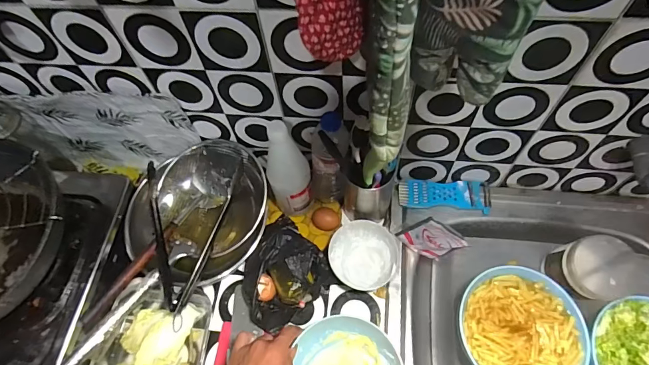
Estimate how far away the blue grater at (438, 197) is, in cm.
72.5
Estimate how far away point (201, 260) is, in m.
0.607
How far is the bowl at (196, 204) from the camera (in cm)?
67.9
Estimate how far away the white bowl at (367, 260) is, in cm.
66.4
